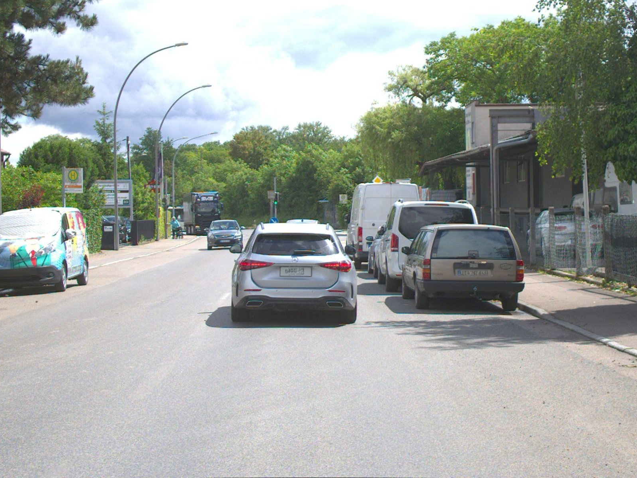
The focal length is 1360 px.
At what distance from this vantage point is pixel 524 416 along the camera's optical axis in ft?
35.3

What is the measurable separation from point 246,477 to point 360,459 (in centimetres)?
98

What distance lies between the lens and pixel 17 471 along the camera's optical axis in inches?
321

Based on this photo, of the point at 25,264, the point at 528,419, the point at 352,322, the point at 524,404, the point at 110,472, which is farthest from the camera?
the point at 25,264

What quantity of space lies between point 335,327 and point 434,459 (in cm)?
1042

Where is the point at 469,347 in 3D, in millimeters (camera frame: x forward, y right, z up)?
(16379, 1818, -1294)

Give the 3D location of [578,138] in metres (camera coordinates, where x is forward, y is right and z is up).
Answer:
(21.18, 4.03, 1.54)

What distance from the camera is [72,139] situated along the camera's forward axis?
5582 centimetres

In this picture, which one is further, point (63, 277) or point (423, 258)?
point (63, 277)

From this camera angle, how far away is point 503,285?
2197 cm

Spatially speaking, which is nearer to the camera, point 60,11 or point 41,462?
point 41,462

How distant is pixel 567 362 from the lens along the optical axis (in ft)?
48.7

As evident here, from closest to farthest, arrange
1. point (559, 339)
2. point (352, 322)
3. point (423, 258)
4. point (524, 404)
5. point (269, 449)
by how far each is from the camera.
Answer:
point (269, 449)
point (524, 404)
point (559, 339)
point (352, 322)
point (423, 258)

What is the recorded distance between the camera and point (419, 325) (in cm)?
1975

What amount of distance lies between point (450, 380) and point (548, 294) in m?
12.7

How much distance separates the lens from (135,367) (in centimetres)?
1398

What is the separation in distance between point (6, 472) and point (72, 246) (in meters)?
21.5

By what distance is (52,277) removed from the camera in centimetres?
2872

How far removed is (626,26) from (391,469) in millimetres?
13390

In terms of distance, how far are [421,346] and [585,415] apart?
228 inches

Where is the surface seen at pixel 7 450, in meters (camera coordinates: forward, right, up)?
(9.00, -2.05, -1.39)

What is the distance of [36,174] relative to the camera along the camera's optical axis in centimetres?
5599

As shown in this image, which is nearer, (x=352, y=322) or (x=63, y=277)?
(x=352, y=322)
